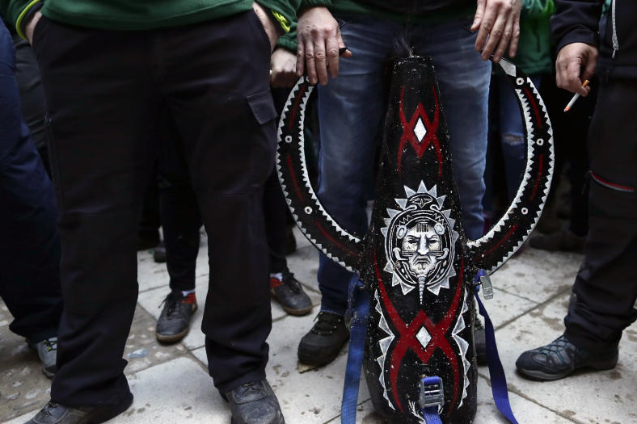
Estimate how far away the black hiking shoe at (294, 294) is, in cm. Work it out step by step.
Opposite edges: (275, 274), (302, 316)
Actual size parallel to the image plane ≈ 23.3 cm
Size in the image = √((302 − 275)² + (316 − 274)²) = 50 px
Focal length ≈ 580 px
Distance from the camera = focal length × actual size ÷ size in the image = 580 × 23.3 ÷ 50 = 270.3 cm
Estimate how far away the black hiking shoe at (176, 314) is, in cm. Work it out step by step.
Opposite edges: (184, 291), (167, 345)
Actual size parallel to the image plane ≈ 24.4 cm
Size in the image = √((184 − 167)² + (345 − 291)²) = 57 px
Distance from the camera = focal length × actual size ÷ size in the image = 580 × 24.4 ÷ 57 = 248.3 cm
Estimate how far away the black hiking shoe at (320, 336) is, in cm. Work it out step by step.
Opposite edges: (343, 316), (307, 367)
Actual size parallel to the image plane ≈ 23.4 cm
Size in the image = √((343 − 307)² + (367 − 316)²) = 62 px
Distance from the camera = focal length × actual size ÷ size in the image = 580 × 23.4 ÷ 62 = 218.9 cm
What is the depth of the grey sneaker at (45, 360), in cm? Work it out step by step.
Opposite edges: (49, 337), (50, 379)
Actual size parallel to the image plane ≈ 15.4 cm
Size in the image = √((50 − 49)² + (379 − 337)²) = 42 px
Distance from the camera = focal length × actual size ÷ size in the image = 580 × 15.4 ÷ 42 = 212.7 cm
